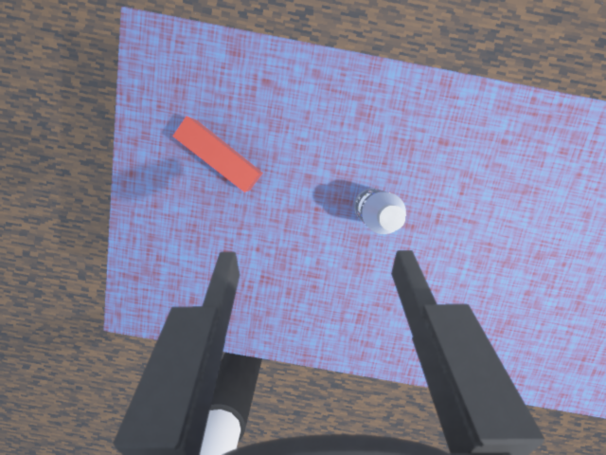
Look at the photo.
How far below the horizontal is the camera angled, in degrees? 79
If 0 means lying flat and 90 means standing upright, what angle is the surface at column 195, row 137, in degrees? 0
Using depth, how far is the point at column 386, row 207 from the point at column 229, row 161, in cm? 21.9
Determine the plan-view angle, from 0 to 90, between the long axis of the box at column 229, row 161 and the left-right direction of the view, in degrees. 39
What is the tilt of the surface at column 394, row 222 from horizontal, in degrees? 0
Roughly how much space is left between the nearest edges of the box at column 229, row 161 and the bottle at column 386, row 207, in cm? 14.6
